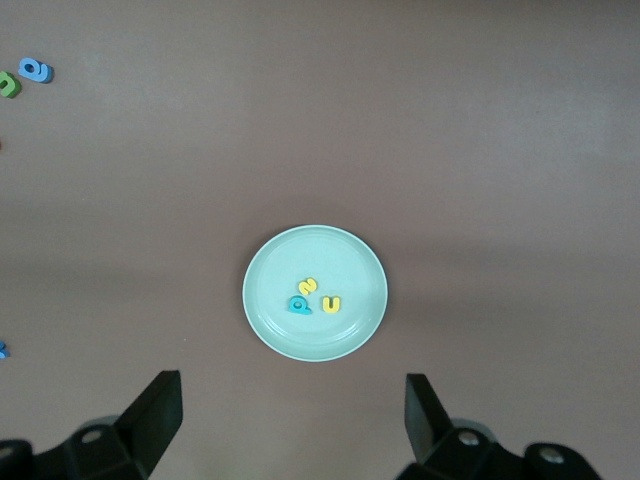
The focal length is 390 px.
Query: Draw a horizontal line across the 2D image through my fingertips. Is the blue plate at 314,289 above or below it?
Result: Above.
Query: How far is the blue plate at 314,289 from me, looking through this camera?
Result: 54.7 centimeters.
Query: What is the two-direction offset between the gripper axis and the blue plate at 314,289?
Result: Right by 0.3 centimeters and down by 5.2 centimeters.
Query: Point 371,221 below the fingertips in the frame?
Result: No.
